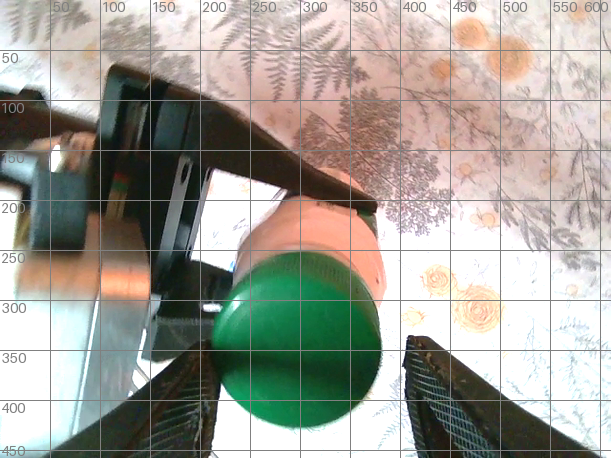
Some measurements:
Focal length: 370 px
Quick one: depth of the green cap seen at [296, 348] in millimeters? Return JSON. {"estimate_mm": 81}
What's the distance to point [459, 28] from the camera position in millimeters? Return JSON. {"estimate_mm": 327}
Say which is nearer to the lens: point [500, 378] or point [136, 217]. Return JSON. {"estimate": "point [136, 217]"}
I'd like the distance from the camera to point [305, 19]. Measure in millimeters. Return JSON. {"estimate_mm": 345}
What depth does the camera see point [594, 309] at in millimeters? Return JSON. {"estimate_mm": 305}
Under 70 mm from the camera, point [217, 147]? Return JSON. {"estimate": false}
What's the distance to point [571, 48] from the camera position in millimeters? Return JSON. {"estimate_mm": 315}
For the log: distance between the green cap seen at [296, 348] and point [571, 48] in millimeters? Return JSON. {"estimate_mm": 375}
